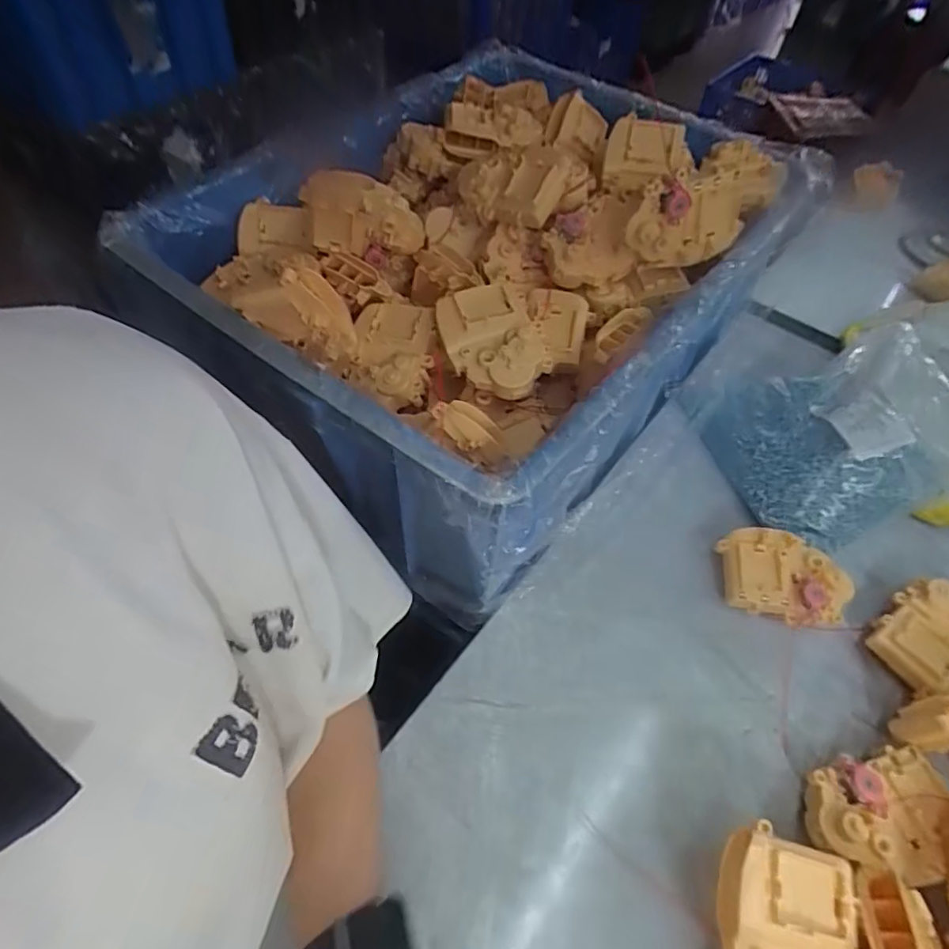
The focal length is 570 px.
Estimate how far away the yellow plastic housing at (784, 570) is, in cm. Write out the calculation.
Edge pixels: (715, 551), (854, 594)
Real size ~ 12.0 cm
Apparent size = sqrt((854 - 715)**2 + (594 - 551)**2) = 145 px
Depth = focal length * real size / apparent size = 570 * 12.0 / 145 = 47.2 cm
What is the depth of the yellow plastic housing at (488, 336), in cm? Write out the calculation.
Edge pixels: (494, 284), (494, 395)
Real size ~ 8.2 cm
Apparent size = 395 - 284 = 111 px
Depth = focal length * real size / apparent size = 570 * 8.2 / 111 = 42.1 cm
